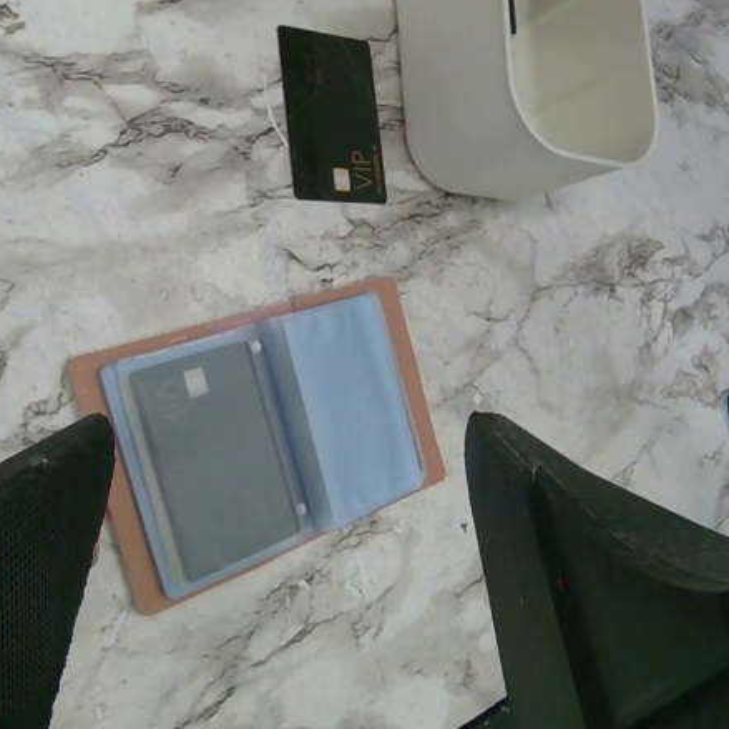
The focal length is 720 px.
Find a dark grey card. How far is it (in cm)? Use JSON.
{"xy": [216, 459], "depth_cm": 29.1}
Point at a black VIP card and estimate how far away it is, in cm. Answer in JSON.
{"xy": [329, 80], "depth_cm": 35.2}
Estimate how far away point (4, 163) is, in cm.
27.0
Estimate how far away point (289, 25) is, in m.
0.34
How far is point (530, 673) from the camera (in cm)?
10.8
